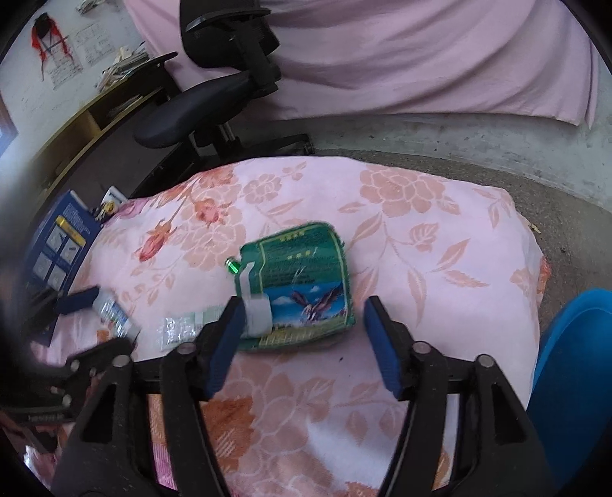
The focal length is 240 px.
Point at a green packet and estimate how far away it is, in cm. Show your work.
Location: (306, 267)
Endpoints: (249, 291), (348, 278)
Apparent size = sqrt((348 - 249)**2 + (291 - 278)**2) = 100 px
Physical size ~ 5.3 cm
Depth = focal length * physical size / apparent size = 240 * 5.3 / 100 = 12.7 cm
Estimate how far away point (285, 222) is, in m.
0.168
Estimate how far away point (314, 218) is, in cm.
16.2
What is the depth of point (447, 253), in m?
0.121
